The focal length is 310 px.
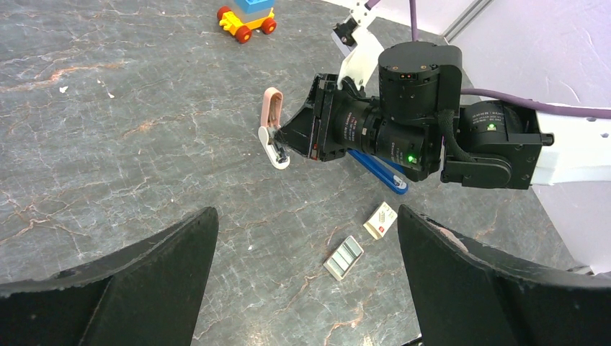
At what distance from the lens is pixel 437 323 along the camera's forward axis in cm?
10.3

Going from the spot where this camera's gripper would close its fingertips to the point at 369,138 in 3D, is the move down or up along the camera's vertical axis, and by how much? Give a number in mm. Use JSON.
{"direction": "up", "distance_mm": 55}

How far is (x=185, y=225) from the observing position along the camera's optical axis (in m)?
0.114

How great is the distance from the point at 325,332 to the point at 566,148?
30.7cm

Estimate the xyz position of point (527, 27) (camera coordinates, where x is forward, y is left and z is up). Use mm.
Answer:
(788, -554, 373)

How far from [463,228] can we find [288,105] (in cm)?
38.6

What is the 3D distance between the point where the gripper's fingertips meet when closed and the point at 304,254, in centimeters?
26.9

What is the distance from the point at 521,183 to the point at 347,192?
0.800 ft

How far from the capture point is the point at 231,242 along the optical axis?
1.210 feet

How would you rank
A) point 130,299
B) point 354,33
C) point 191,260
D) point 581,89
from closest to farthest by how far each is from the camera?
point 130,299, point 191,260, point 354,33, point 581,89

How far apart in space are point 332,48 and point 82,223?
533mm

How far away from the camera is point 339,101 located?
34.1 centimetres

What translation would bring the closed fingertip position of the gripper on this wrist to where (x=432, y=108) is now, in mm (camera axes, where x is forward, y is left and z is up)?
(125, -110, 76)

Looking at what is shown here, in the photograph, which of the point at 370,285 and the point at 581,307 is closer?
the point at 581,307

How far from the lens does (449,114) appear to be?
0.272m

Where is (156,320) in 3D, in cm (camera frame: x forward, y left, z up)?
(8.9, 4.4, -4.2)

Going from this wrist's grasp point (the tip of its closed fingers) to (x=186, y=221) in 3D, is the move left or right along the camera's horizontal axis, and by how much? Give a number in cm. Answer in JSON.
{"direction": "left", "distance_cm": 4.6}

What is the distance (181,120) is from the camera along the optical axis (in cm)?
41.4

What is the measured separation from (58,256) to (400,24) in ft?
2.886

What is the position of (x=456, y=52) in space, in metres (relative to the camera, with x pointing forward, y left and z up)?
(0.256, -0.121, 0.100)

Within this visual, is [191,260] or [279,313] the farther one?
[279,313]

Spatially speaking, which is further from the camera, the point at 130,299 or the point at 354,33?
the point at 354,33

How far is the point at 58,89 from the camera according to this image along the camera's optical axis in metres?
0.360

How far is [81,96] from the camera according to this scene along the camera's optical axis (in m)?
0.367

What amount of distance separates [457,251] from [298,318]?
0.315 meters

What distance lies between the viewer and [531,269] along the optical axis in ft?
0.244

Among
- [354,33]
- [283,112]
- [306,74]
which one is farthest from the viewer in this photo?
[306,74]
